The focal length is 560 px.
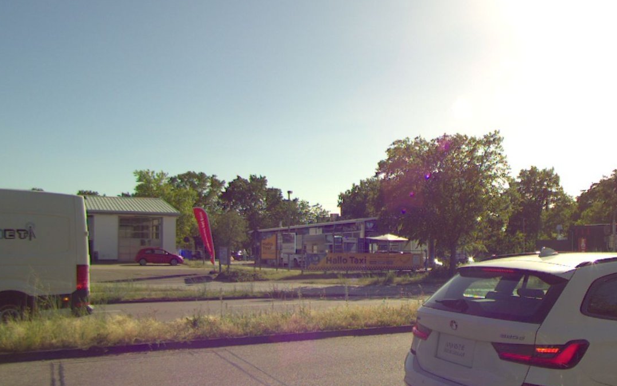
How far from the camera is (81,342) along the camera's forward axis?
26.0 feet

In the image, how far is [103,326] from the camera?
8.39 metres

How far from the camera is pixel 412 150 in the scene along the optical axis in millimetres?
32591

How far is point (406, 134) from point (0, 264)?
2405 centimetres

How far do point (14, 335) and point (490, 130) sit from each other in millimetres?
28970

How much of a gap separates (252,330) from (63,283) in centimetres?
380

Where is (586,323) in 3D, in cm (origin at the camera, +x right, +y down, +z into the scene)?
(171, 76, 325)

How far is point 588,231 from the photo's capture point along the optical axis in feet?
240

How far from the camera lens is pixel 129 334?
8.23 m

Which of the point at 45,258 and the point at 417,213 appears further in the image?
the point at 417,213

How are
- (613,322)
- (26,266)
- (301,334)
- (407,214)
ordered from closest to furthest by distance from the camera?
(613,322) < (301,334) < (26,266) < (407,214)

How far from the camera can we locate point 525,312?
327 cm

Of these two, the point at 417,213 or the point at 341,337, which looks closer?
the point at 341,337

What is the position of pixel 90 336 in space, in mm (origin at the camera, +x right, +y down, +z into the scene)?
(-3027, 1940, 8193)

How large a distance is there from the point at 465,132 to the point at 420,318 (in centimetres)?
3016

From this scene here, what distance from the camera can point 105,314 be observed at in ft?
29.0

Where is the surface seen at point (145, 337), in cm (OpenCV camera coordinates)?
(-231, 200, 828)

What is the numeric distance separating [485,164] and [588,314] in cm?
3118

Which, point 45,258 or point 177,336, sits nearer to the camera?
point 177,336

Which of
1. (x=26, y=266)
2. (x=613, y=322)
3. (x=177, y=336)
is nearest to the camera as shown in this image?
(x=613, y=322)

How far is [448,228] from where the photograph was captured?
30.8m

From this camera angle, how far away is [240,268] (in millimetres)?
31484

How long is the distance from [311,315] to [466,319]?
6.32 metres
